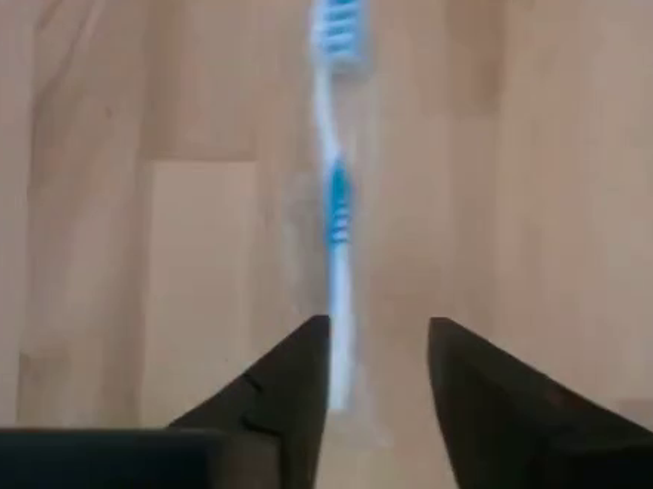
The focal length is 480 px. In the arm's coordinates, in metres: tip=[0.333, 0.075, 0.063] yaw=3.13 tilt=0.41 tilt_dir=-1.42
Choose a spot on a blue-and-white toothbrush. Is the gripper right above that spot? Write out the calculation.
Blue-and-white toothbrush: at (335, 205)
Going straight down, the gripper lands at: (383, 310)
Error right in the image: about -0.018 m
Error up in the image: about 0.040 m
Image right, in the arm's axes = (cos(yaw), sin(yaw)) = (cos(3.13), sin(3.13)) = (-1.000, 0.012)
Image up, in the arm's axes = (-sin(yaw), cos(yaw)) = (-0.012, -1.000)
Move = error right * image right + error up * image up = -0.018 * (-1.000, 0.012) + 0.040 * (-0.012, -1.000) = (0.018, -0.040) m
New position = tip + move = (0.333, 0.075) + (0.018, -0.040) = (0.351, 0.035) m
Distance to move = sqrt(0.018^2 + (-0.040)^2) = 0.044 m
Lined up (within 0.02 m)? 0.044 >= 0.02, so no
